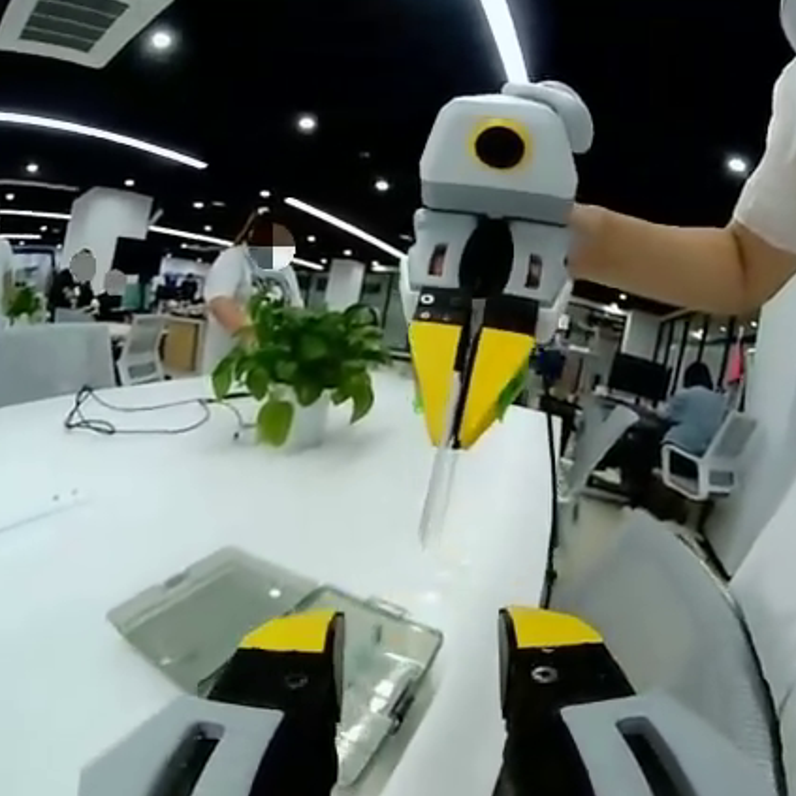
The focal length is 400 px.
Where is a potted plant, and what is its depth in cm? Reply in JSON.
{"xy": [302, 362], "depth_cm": 68.1}
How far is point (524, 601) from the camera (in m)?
0.420
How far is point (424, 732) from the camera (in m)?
0.234
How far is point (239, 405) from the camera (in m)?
0.967
